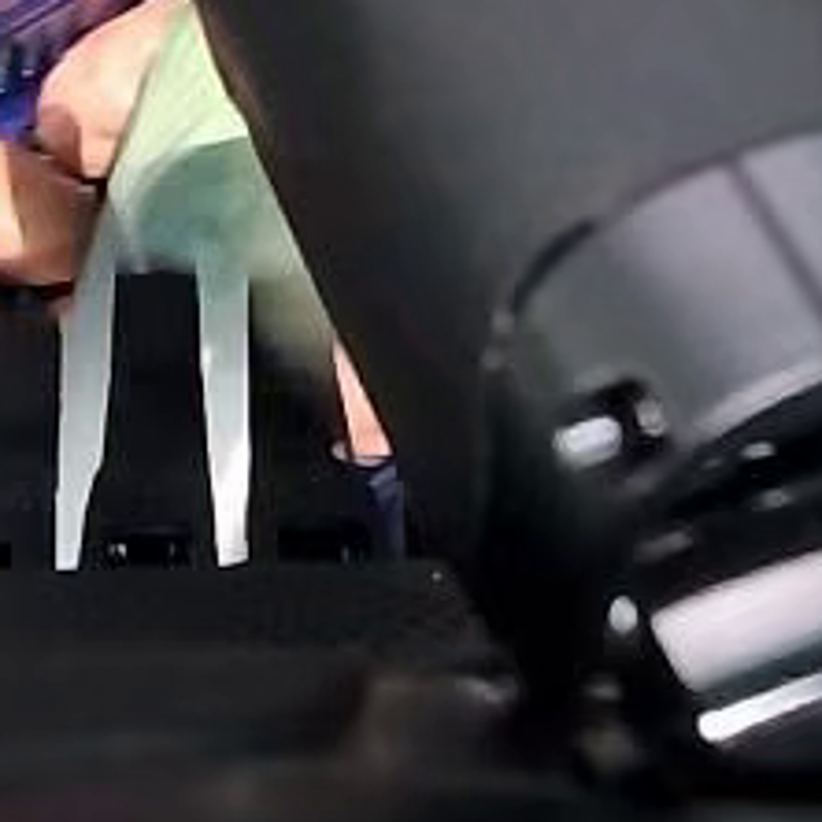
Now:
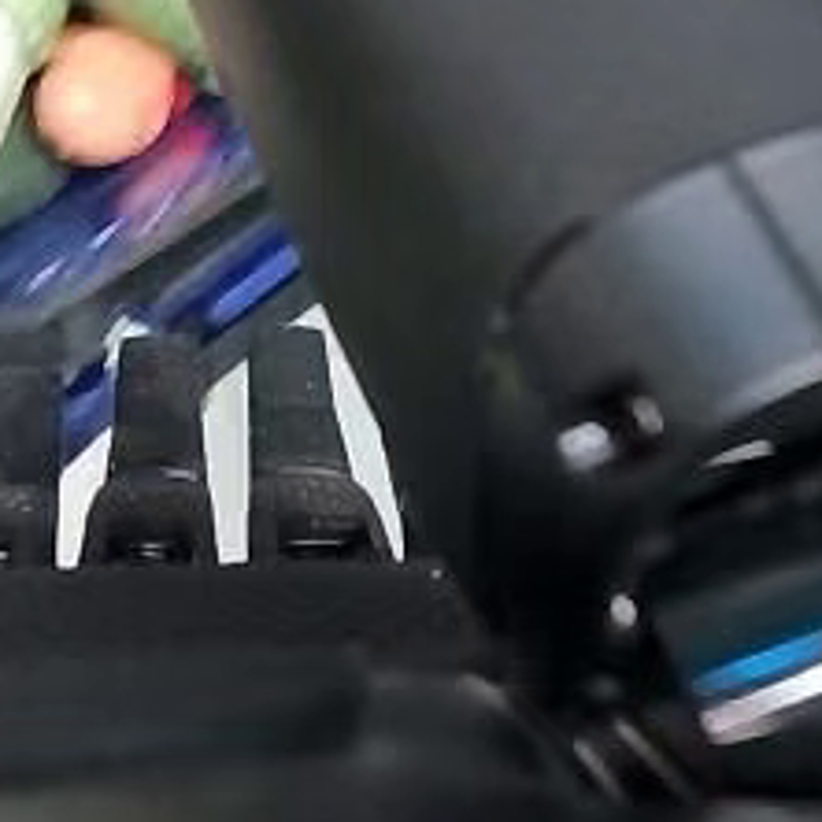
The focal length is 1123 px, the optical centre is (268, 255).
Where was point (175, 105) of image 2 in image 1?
hidden
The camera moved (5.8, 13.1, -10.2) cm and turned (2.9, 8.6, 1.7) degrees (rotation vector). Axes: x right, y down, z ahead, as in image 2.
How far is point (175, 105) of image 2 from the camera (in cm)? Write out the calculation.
Match in image 1: hidden, so can't triangulate
Estimated depth ≈ 50.2 cm
